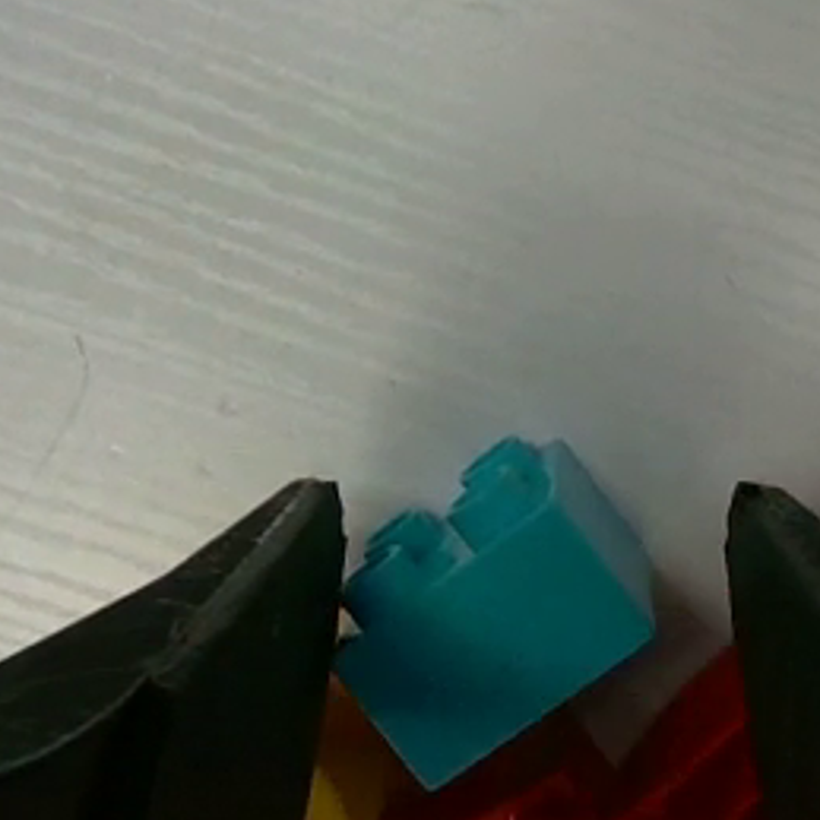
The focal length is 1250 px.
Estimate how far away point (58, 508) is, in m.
0.167
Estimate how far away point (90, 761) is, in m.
0.071
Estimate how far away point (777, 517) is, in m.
0.129
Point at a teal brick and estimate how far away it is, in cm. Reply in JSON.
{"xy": [492, 603], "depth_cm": 13.7}
